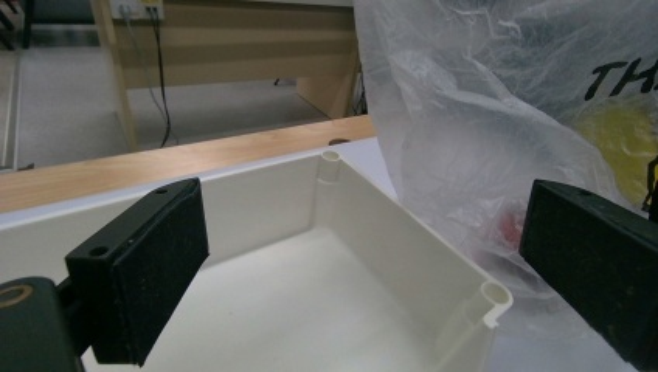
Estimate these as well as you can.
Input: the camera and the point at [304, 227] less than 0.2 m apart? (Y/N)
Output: N
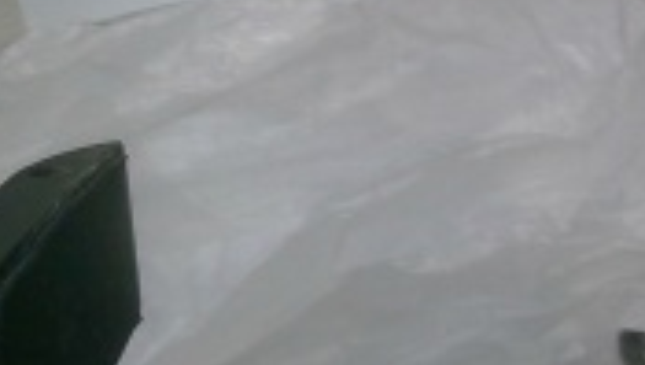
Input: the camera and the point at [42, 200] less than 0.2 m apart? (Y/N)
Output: Y
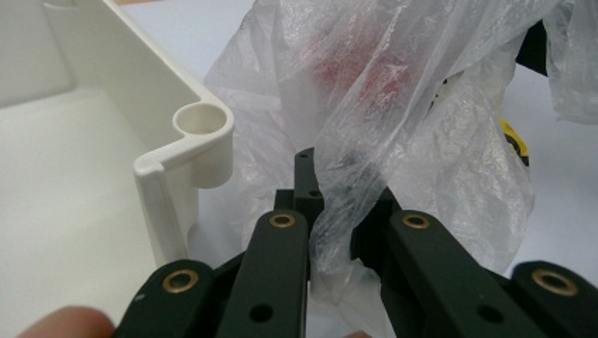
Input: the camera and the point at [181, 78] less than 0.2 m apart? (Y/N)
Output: Y
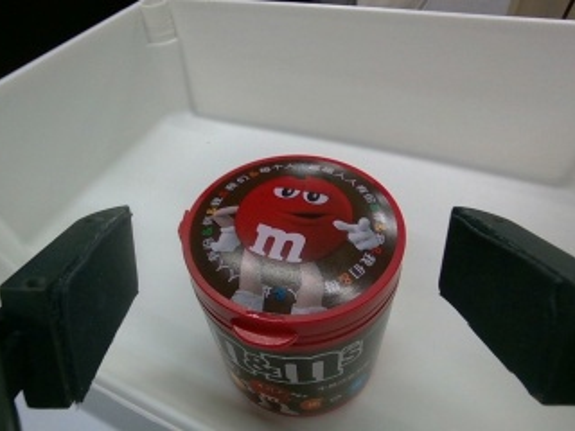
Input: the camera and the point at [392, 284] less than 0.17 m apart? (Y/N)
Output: Y
